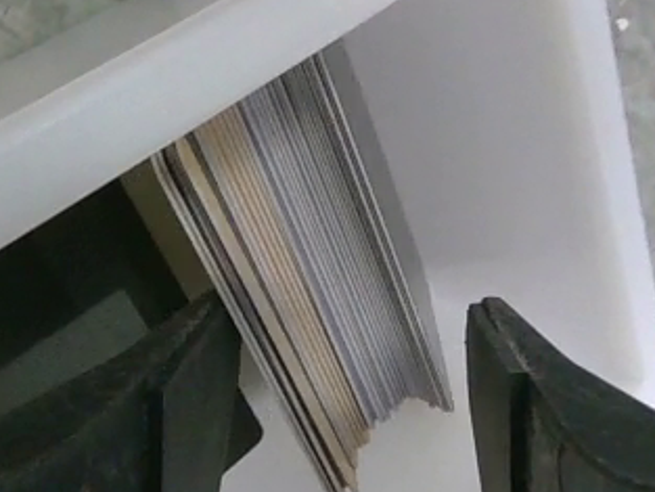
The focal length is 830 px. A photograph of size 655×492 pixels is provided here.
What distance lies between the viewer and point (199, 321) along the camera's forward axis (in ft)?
0.427

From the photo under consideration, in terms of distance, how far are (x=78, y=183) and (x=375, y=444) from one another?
10.5 centimetres

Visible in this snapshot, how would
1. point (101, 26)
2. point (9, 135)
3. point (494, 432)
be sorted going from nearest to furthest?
point (9, 135)
point (494, 432)
point (101, 26)

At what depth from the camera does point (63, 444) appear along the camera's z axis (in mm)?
83

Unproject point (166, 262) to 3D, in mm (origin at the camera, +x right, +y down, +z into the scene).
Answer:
(-33, 3, 174)

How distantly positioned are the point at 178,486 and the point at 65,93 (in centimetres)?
5.3

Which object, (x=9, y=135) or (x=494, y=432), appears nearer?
(x=9, y=135)

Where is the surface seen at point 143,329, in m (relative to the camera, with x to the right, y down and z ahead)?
(-0.038, 0.017, 0.175)

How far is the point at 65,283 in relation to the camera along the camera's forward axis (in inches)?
6.42

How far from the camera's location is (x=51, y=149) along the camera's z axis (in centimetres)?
8.9

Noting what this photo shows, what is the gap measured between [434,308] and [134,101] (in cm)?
12.3

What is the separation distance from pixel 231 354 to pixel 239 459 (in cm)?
4.3

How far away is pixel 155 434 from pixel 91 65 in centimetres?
6.9

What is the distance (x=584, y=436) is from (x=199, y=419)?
62mm

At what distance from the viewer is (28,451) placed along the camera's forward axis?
0.082 meters

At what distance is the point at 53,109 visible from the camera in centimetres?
8.8

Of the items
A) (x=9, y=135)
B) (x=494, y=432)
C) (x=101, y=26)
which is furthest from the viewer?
(x=101, y=26)

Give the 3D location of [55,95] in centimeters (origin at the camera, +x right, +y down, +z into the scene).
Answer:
(-2.9, -1.6, 8.9)

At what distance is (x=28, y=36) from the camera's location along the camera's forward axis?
0.516 feet

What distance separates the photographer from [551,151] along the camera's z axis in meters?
0.152

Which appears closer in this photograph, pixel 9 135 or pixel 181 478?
pixel 9 135

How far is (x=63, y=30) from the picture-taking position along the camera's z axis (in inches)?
6.34
